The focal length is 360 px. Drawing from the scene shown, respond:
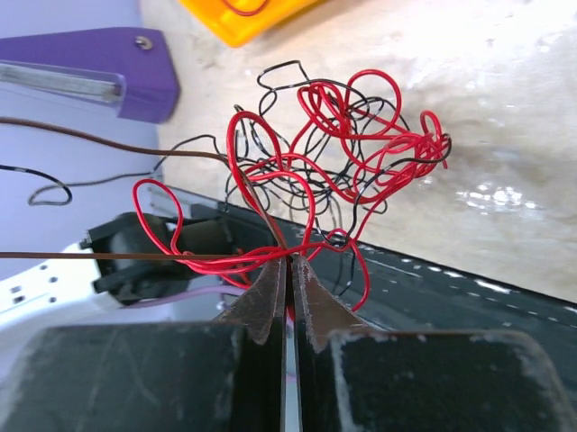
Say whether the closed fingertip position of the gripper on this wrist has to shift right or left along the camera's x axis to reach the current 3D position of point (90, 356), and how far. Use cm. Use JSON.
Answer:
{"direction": "left", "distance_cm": 1.7}

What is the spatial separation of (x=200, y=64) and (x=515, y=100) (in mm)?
354

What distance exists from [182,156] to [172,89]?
0.291 feet

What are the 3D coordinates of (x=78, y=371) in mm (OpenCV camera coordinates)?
(-19, 13, 31)

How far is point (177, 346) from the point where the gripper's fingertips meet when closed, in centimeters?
11.8

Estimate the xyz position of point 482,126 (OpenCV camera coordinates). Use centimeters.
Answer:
(10.3, -5.2, 19.3)

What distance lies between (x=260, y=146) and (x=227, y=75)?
0.093 m

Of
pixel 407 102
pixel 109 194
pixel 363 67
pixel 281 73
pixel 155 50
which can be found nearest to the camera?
pixel 407 102

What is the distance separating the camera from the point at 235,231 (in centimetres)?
41.8

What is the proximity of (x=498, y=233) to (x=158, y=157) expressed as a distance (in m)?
0.598

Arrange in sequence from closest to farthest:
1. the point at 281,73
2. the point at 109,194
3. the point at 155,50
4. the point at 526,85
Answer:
the point at 526,85 < the point at 281,73 < the point at 155,50 < the point at 109,194

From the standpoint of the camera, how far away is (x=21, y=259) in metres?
0.548

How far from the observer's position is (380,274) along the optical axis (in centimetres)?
26.9

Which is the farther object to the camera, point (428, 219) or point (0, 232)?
point (0, 232)

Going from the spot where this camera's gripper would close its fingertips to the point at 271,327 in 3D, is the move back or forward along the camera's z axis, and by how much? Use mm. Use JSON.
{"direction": "back", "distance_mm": 75}

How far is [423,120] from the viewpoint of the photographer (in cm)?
21.6

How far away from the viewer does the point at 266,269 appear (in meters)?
0.123

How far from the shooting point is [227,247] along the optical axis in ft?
1.360

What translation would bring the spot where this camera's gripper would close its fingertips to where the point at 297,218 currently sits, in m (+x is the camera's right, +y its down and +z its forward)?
(0.004, -0.021, 0.186)

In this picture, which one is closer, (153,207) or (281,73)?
(281,73)

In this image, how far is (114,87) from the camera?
17.90 inches

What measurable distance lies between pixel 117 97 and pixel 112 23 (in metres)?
0.191

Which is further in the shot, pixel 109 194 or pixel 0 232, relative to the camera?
pixel 109 194

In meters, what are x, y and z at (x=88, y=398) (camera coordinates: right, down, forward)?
(-0.017, 0.015, 0.030)

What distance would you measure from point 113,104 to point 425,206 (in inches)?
17.58

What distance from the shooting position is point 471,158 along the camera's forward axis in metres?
0.201

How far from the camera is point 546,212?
0.178 m
